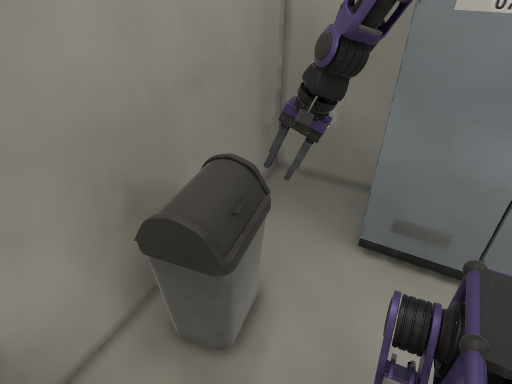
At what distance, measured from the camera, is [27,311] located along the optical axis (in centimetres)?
74.8

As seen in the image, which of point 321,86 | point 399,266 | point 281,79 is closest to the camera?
point 321,86

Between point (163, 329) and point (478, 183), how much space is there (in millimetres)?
1030

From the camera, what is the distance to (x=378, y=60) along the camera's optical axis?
1364 millimetres

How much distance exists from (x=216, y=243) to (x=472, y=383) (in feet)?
1.616

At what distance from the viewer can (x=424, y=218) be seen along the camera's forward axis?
1098 mm

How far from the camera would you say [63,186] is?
742mm

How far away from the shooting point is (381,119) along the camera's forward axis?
147.7cm

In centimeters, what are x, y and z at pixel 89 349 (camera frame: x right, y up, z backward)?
(-47.3, -44.7, -95.6)

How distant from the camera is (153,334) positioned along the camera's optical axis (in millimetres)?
1028

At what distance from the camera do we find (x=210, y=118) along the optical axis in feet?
3.850

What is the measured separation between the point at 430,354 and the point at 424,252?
73.3 cm

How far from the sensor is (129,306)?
3.486 ft

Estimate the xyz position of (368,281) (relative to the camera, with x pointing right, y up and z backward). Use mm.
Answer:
(401, -319, -1200)

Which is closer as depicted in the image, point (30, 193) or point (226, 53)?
point (30, 193)

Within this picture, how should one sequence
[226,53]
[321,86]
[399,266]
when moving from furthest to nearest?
[399,266] → [226,53] → [321,86]

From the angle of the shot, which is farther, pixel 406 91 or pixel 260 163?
pixel 260 163

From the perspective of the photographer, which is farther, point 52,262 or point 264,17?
point 264,17

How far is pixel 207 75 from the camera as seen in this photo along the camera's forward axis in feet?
3.579

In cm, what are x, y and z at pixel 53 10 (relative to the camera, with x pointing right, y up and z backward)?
(-37.5, 33.6, -62.4)

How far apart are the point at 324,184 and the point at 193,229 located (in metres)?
1.130

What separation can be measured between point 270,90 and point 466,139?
2.827 ft

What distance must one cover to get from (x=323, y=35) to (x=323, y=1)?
3.359 ft
